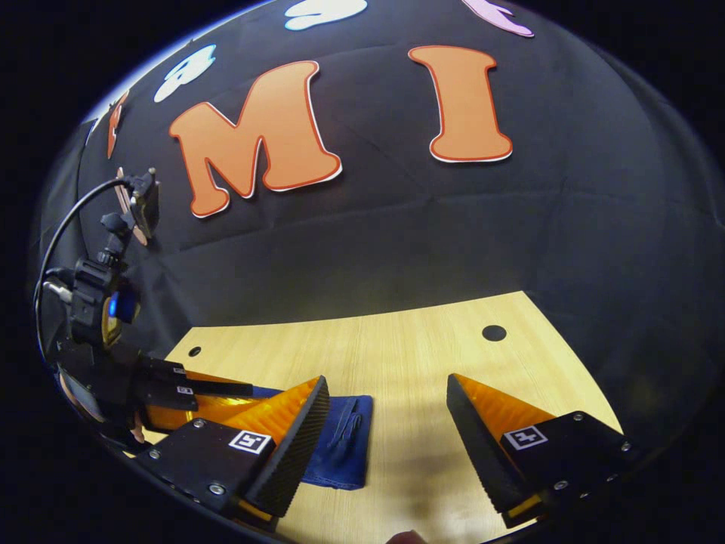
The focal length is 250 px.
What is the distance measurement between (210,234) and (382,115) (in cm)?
45.9

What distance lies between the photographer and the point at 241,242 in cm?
49.0

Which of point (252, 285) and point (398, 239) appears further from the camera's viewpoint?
point (252, 285)

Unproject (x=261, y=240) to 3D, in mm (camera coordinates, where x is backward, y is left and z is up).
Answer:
(-485, 217, 77)

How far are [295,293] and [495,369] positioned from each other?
48.9cm

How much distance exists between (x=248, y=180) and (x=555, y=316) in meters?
0.919

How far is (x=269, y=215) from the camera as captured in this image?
446 mm

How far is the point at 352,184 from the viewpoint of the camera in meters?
0.398

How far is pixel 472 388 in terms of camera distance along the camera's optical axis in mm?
112

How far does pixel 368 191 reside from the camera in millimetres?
404

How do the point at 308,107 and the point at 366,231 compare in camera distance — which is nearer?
the point at 308,107

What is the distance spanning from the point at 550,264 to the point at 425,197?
1.237ft

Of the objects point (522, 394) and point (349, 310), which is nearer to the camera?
point (522, 394)

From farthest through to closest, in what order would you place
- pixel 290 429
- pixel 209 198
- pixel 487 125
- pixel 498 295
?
1. pixel 498 295
2. pixel 209 198
3. pixel 487 125
4. pixel 290 429

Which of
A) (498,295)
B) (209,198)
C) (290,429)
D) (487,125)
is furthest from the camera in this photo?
(498,295)

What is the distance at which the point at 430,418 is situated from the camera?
30.7 cm

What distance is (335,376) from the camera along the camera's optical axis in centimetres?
45.3

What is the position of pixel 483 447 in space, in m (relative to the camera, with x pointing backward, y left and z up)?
(-0.065, -0.049, -0.083)

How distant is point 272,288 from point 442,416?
493 mm

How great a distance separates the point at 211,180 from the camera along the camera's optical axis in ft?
1.285

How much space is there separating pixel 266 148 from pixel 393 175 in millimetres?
235

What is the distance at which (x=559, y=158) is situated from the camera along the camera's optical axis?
1.000 ft

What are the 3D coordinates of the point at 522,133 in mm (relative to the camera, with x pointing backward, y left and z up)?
(-293, -280, 288)
